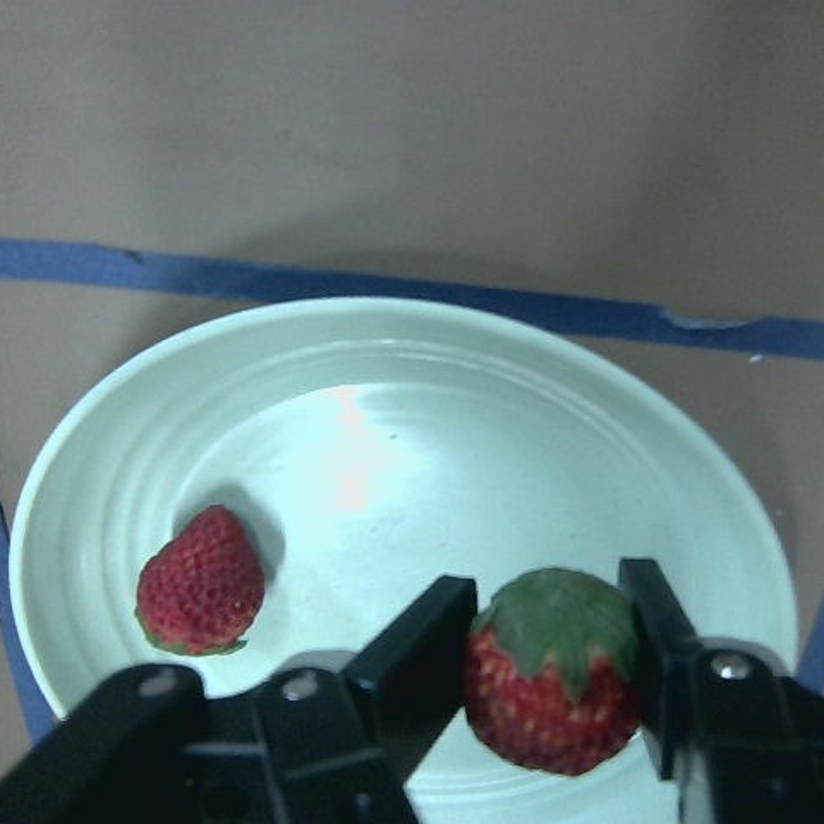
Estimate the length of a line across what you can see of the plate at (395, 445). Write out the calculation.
Physical span: about 16.5 cm
Edges: (15, 520), (734, 467)
Apparent span = sqrt((734 - 15)^2 + (520 - 467)^2) = 721 px
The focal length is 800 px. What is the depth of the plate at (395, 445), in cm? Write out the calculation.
Depth = focal length * physical span / apparent span = 800 * 16.5 / 721 = 18.3 cm
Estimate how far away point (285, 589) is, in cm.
21.9
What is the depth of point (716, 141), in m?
0.168
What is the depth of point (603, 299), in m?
0.184
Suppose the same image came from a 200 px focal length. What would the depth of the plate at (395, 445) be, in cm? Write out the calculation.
Depth = focal length * physical span / apparent span = 200 * 16.5 / 721 = 4.6 cm
